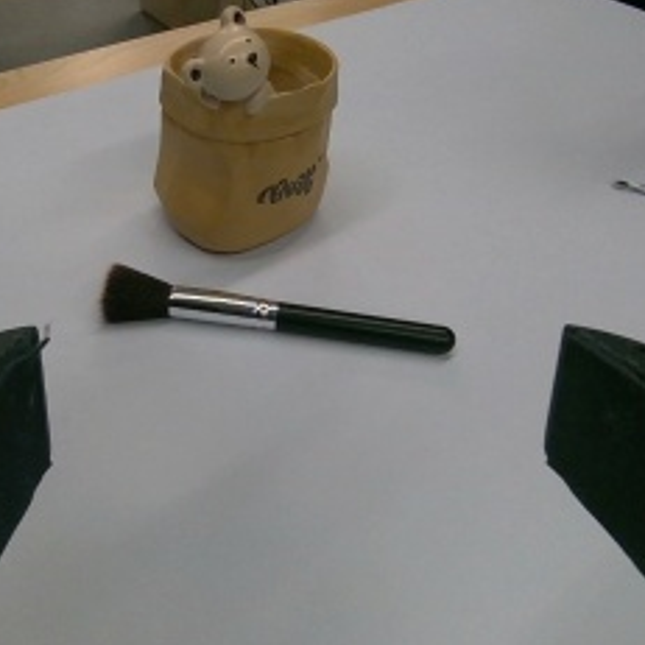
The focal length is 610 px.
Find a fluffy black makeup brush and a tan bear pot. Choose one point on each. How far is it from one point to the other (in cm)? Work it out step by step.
Fluffy black makeup brush: pixel (141, 300), depth ≈ 25.5 cm
Tan bear pot: pixel (244, 160), depth ≈ 25.5 cm
Difference across the image ≈ 7.3 cm
Depth difference = 25.5 − 25.5 = 0.0 cm
Distance = √(difference across the image² + depth difference²) = √(7.3² + 0.0²) = 7.3 cm
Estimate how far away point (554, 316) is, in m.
0.268
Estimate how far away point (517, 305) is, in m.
0.273
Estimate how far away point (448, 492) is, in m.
0.209
